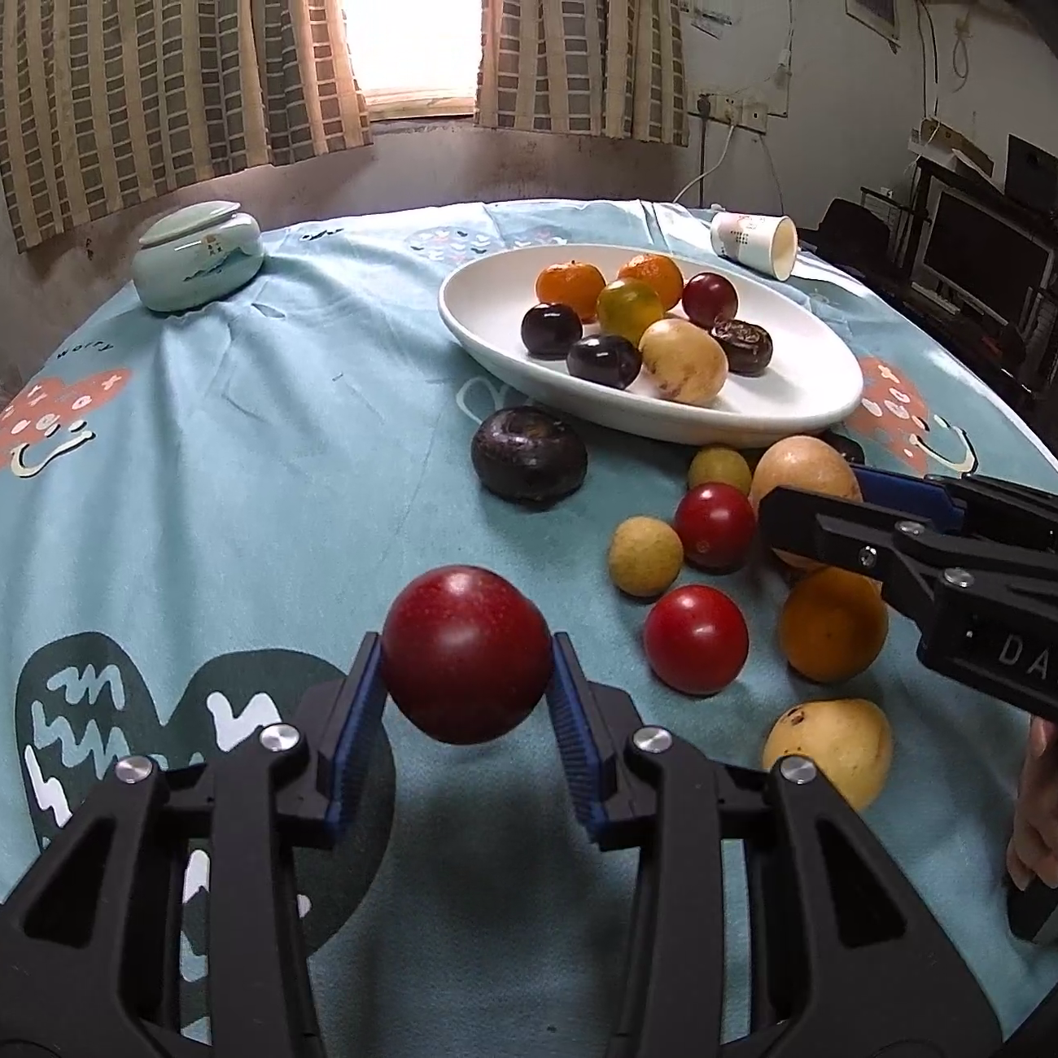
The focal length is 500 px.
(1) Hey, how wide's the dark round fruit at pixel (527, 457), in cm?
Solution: 4.6
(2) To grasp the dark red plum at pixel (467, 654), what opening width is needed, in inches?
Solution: 1.5
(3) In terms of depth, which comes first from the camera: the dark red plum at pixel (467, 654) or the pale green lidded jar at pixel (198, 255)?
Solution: dark red plum
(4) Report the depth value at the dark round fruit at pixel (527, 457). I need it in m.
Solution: 0.181
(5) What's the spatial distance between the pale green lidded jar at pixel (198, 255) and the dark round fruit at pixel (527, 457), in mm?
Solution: 379
